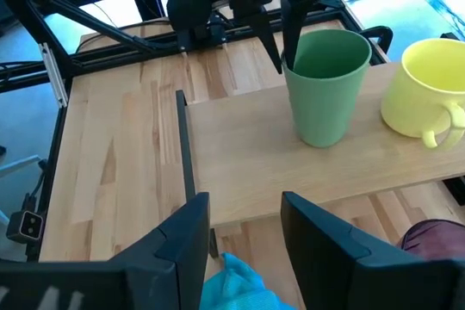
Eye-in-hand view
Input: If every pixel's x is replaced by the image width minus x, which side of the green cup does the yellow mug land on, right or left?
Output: left
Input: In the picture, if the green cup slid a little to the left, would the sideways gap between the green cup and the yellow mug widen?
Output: yes
